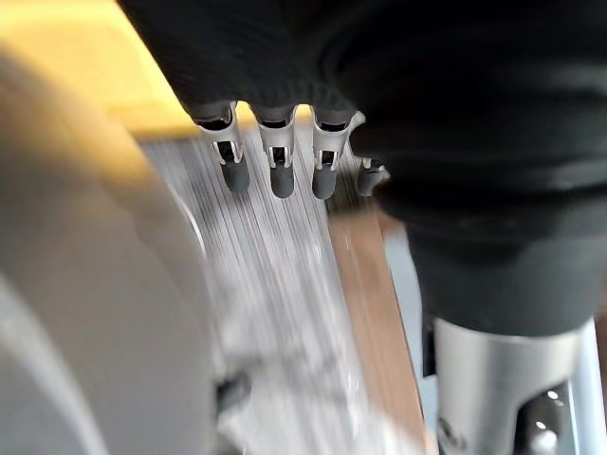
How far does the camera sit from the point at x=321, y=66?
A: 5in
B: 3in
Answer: B
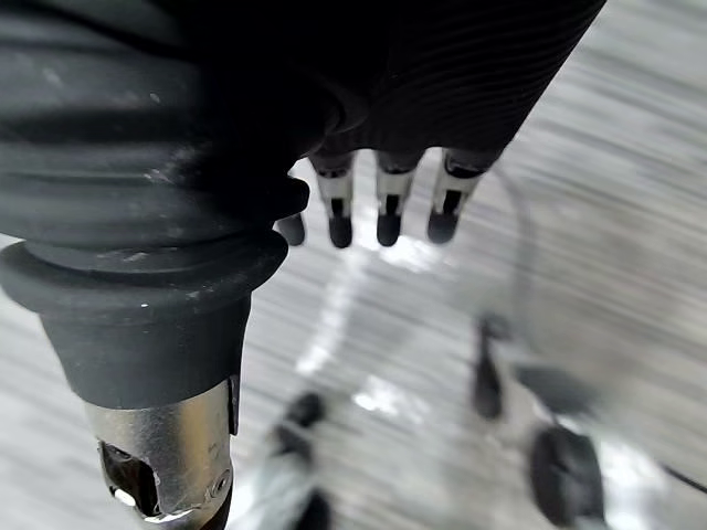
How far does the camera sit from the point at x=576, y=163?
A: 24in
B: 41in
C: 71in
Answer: A
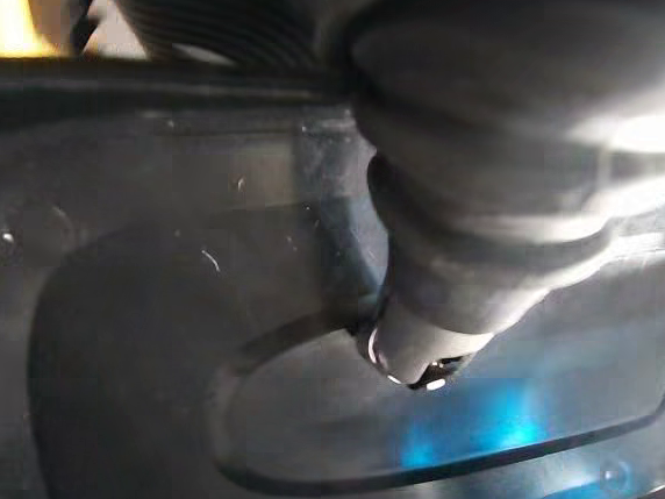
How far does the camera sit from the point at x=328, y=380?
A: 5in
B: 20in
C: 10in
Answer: A
